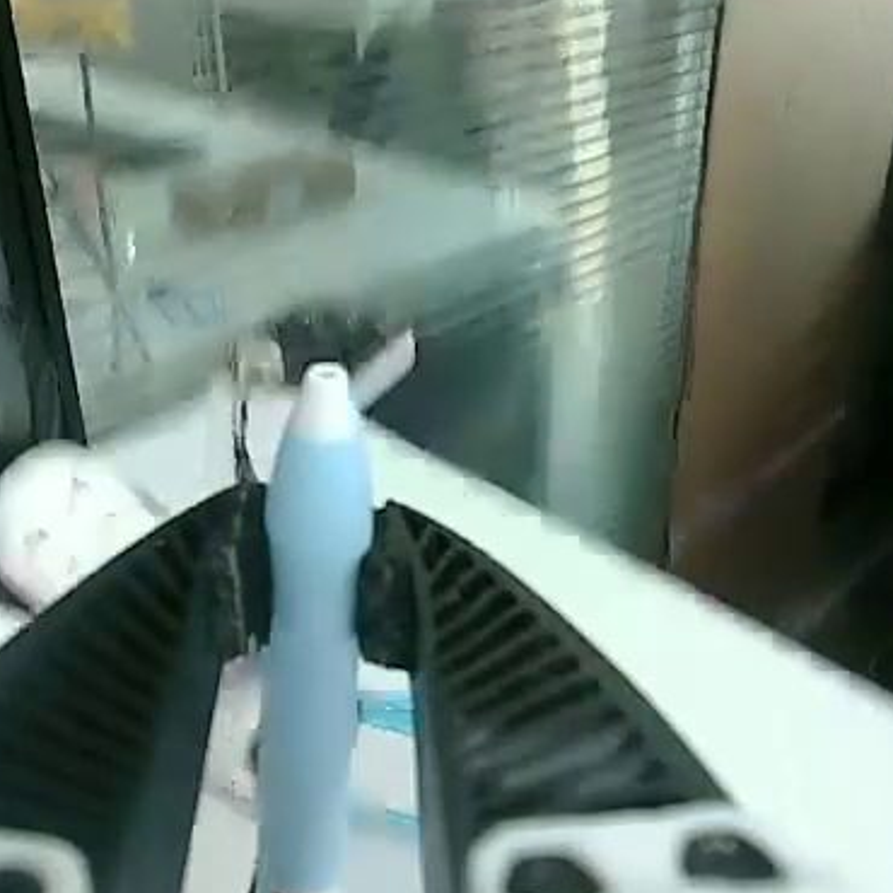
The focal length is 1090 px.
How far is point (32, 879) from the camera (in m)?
0.073
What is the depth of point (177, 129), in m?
0.852
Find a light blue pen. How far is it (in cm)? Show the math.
Position in the image: (305, 628)
Edge pixels: (265, 650), (357, 653)
Apparent size = √((357 − 265)² + (653 − 650)²) = 92 px
Physical size ≈ 1.1 cm
Depth = focal length × physical size ÷ apparent size = 1090 × 1.1 ÷ 92 = 13.0 cm
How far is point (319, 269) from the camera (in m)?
0.997
